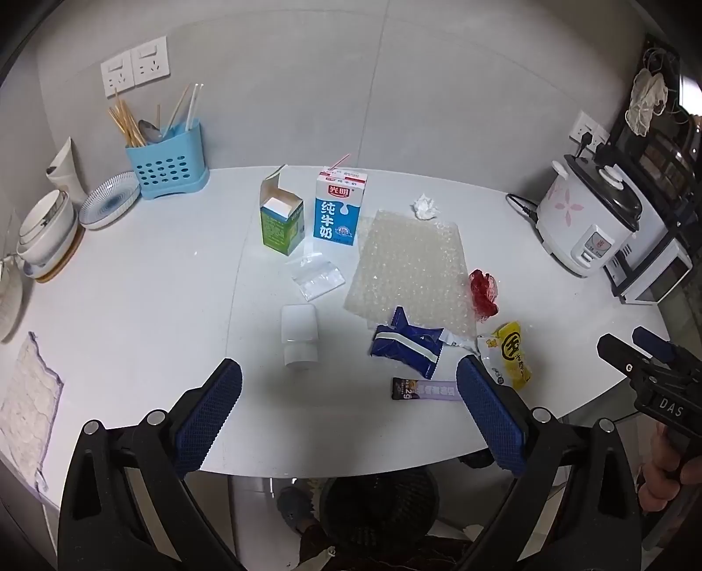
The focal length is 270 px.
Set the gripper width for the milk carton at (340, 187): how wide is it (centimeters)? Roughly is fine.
approx. 6 centimeters
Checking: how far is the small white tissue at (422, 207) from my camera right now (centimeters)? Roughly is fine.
approx. 47 centimeters
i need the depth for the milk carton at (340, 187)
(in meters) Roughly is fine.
approx. 0.33 meters
